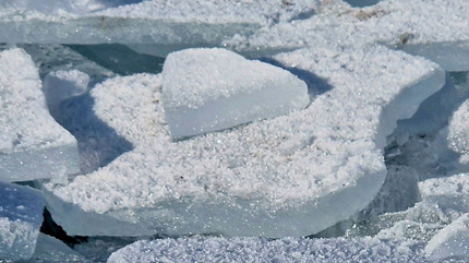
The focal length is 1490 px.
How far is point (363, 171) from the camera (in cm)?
230.9
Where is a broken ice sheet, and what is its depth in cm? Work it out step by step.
Pixel: (243, 153)
Endpoints: (51, 200), (439, 85)
Span in the image = √((439 - 51)² + (200 - 85)²) = 405 px
Actual span ≈ 64.5 cm
Depth = focal length · actual span / span in the image = 1490 · 64.5 / 405 = 237.3 cm
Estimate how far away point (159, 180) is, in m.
2.361
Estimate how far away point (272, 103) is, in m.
2.478
